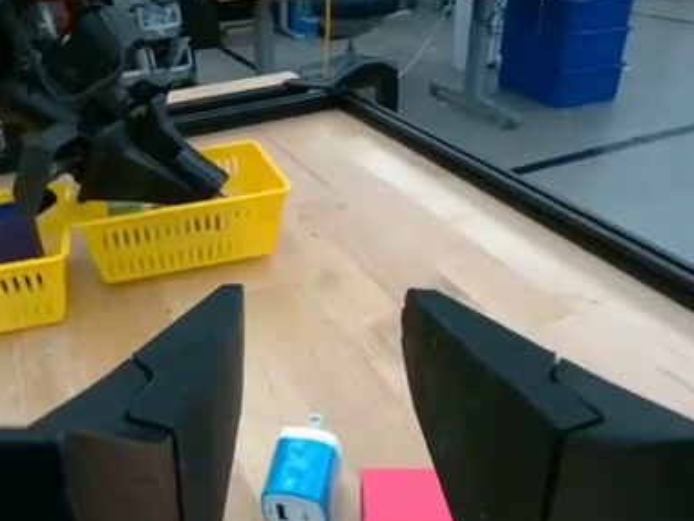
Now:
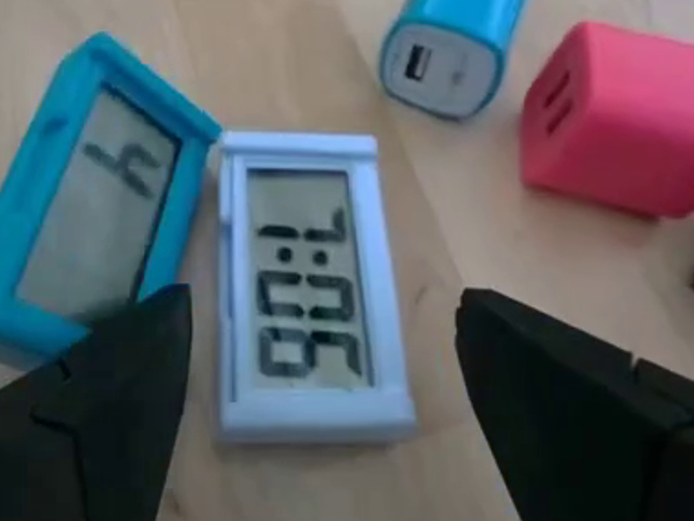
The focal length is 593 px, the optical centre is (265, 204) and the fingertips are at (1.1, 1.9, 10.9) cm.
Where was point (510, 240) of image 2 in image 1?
out of view
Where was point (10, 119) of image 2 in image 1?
out of view
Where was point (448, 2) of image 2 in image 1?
[291, 477]
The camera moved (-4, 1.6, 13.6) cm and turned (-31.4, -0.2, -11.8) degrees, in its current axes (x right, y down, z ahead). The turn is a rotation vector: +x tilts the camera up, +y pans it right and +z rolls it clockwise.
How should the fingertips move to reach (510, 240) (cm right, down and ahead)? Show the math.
In image 1: out of view, so can't triangulate
Estimated depth: about 14.0 cm
Right of the camera = (x - centre x) * depth / focal length = (510 - 265) * 14.0 / 593 = 5.8 cm
Down from the camera = (y - centre y) * depth / focal length = (240 - 204) * 14.0 / 593 = 0.8 cm
From the fingertips = (right, down, depth) - fingertips = (5.8, 0.8, 14.0) - (1.1, 1.9, 10.9) = (4.7, -1.1, 3.1) cm
Would closing now pinch that exact spot? no
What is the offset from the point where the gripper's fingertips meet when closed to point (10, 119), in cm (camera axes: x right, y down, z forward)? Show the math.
In image 1: out of view, so can't triangulate
Estimated depth: about 14.0 cm
Right of the camera = (x - centre x) * depth / focal length = (10 - 265) * 14.0 / 593 = -6.0 cm
Down from the camera = (y - centre y) * depth / focal length = (119 - 204) * 14.0 / 593 = -2.0 cm
From the fingertips = (right, down, depth) - fingertips = (-6.0, -2.0, 14.0) - (1.1, 1.9, 10.9) = (-7.1, -3.9, 3.1) cm
Would closing now pinch that exact spot? no
